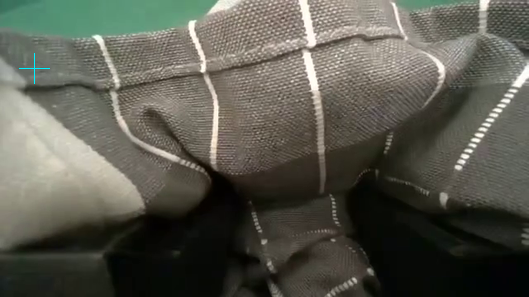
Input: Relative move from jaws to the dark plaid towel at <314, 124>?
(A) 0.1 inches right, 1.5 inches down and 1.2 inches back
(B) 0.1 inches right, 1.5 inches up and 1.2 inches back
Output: B
